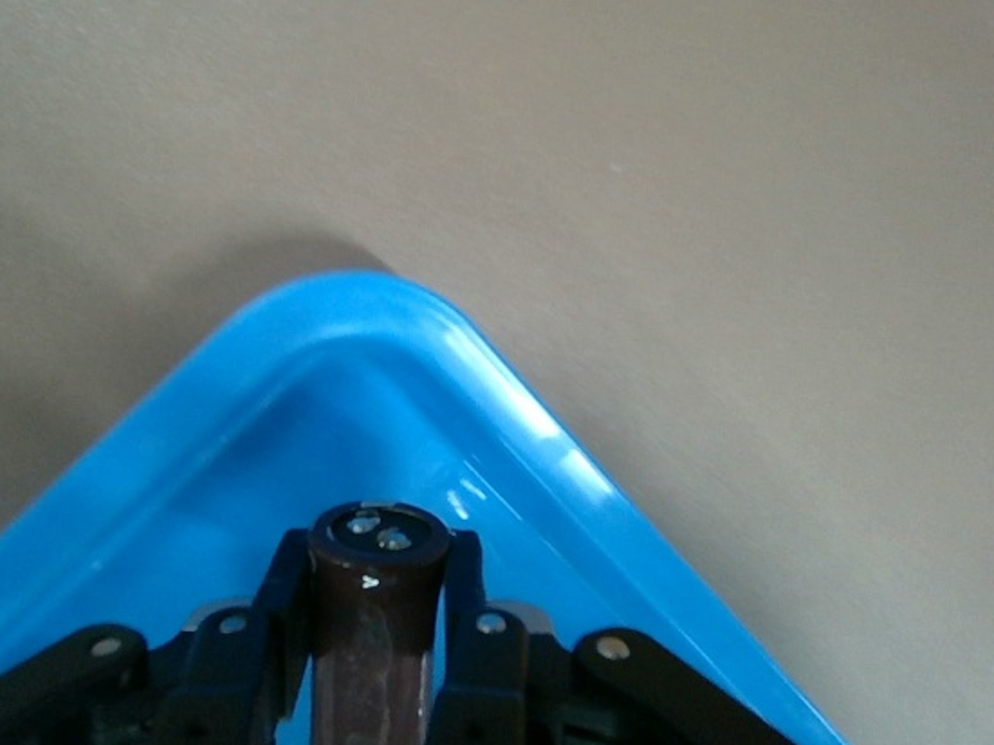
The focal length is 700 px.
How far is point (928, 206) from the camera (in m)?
0.208
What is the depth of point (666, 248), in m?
0.193
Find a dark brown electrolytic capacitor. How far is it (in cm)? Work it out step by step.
Position in the image: (377, 554)
Edges: (314, 630), (433, 630)
Apparent span = 433 - 314 = 119 px
True span ≈ 2.4 cm
Depth = focal length · true span / apparent span = 700 · 2.4 / 119 = 14.1 cm
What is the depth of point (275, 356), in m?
0.145
